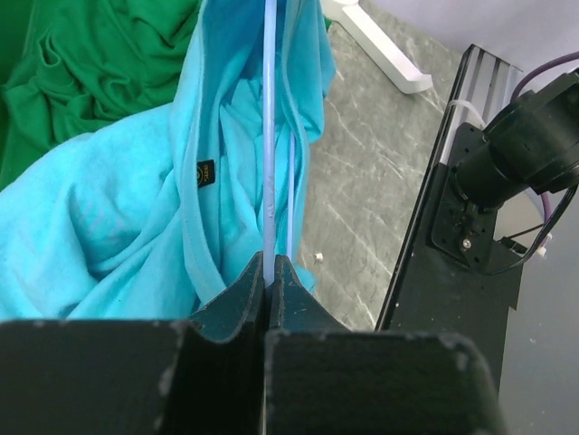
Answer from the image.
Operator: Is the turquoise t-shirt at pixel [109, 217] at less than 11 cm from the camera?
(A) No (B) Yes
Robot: A
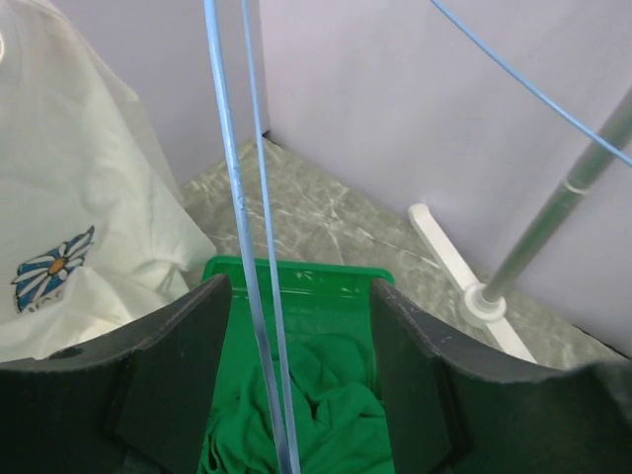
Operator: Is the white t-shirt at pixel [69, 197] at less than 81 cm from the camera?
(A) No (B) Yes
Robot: B
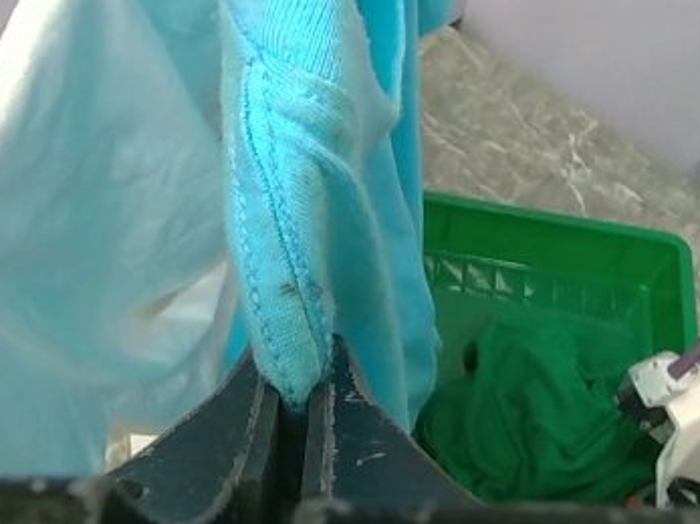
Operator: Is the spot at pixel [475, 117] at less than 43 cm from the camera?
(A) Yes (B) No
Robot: B
